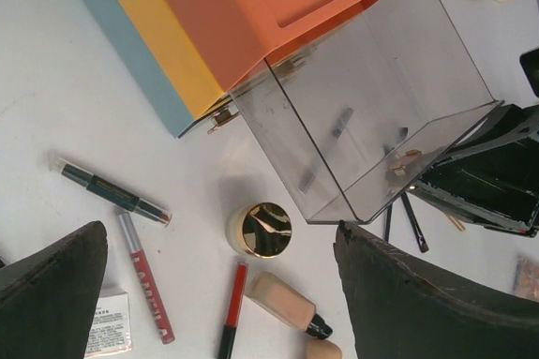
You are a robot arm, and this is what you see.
Quick check: the beige foundation bottle at (270, 292) wider than 20 millimeters? Return JSON. -> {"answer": true}
Where along the depth axis is the beige foundation bottle at (270, 292), counting from the camera (millimeters)? Return JSON. -> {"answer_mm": 410}
